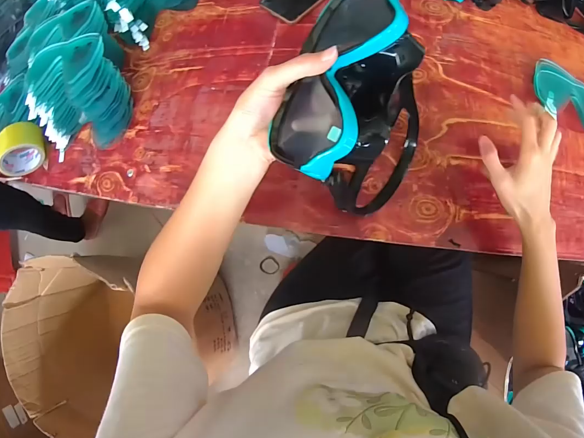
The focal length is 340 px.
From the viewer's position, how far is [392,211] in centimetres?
40.3

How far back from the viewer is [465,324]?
49.5 centimetres

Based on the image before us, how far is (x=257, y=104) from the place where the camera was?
256 mm

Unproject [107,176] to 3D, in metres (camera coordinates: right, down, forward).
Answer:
(-0.277, -0.059, 0.445)

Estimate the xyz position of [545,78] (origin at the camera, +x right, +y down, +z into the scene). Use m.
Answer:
(0.368, -0.208, 0.360)

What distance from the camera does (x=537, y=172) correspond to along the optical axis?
297 mm

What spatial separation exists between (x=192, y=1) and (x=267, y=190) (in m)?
0.33

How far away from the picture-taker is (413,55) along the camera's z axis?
22.7cm

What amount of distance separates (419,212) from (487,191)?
0.338 feet

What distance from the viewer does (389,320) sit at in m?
0.44

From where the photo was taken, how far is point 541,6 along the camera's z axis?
0.38 meters

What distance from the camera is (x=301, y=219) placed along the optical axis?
16.13 inches

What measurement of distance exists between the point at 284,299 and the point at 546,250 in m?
0.41

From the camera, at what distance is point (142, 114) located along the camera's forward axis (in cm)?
44.8

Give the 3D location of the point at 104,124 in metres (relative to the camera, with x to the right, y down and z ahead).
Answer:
(-0.279, -0.131, 0.424)
